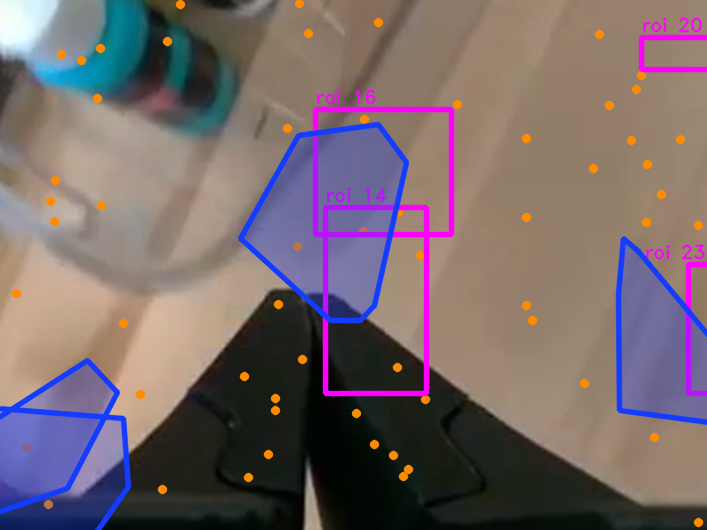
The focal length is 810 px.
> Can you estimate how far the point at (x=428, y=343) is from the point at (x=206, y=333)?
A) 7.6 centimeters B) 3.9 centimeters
A
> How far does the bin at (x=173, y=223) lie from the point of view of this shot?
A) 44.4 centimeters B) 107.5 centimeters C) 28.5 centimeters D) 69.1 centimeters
C
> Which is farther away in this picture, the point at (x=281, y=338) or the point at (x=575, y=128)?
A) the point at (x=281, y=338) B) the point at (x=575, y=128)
B
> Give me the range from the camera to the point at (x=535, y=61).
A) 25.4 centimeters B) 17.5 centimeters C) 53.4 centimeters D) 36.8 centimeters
A
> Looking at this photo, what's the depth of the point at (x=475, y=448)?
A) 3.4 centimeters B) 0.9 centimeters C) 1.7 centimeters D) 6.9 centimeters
D
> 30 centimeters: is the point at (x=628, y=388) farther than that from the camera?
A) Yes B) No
B
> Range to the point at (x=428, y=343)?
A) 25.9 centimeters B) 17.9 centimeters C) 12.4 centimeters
A
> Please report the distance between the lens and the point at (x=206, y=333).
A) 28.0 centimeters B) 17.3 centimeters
A
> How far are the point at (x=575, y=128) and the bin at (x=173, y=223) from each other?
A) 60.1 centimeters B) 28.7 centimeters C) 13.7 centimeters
C
